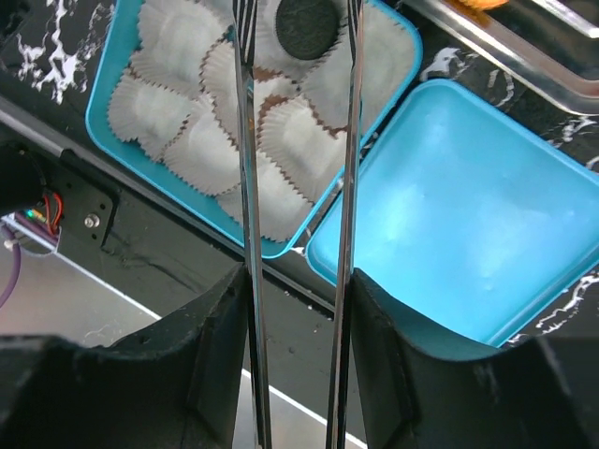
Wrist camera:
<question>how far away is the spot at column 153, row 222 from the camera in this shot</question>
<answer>36.4 cm.</answer>
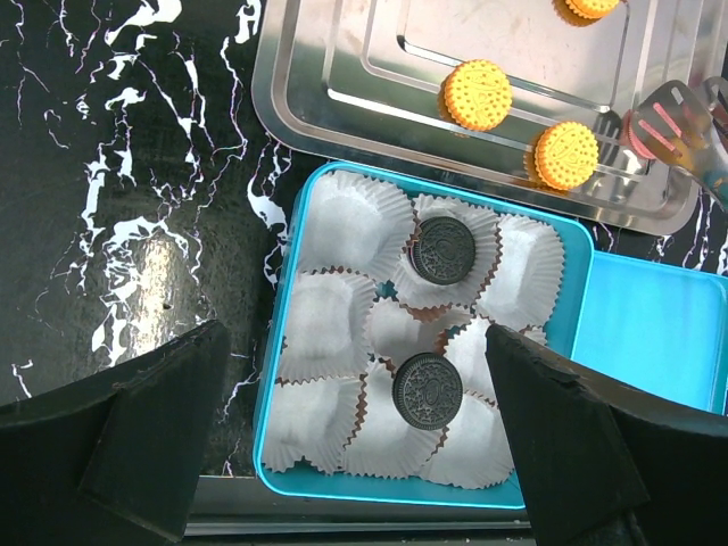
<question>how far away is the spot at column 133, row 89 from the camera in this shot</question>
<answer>26.0 cm.</answer>
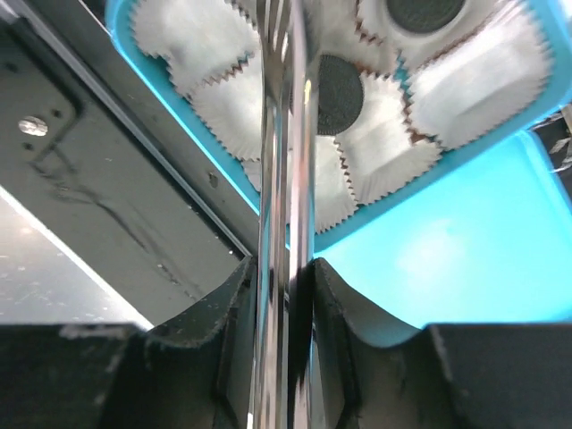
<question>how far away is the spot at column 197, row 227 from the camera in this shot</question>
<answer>29.1 cm.</answer>
